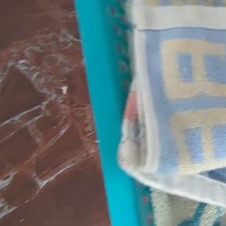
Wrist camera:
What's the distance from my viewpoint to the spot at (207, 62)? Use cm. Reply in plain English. The distance from the camera to the spot at (207, 62) is 17.9 centimeters.
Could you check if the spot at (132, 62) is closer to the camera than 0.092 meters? No.
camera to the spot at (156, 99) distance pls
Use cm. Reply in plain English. From where the picture was taken, the spot at (156, 99) is about 16.9 centimeters away.
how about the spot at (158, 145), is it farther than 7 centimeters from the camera Yes.
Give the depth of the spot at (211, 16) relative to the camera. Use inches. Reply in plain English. From the lens, the spot at (211, 16) is about 7.3 inches away.
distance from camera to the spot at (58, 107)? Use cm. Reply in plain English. In camera coordinates, the spot at (58, 107) has a depth of 29.0 centimeters.
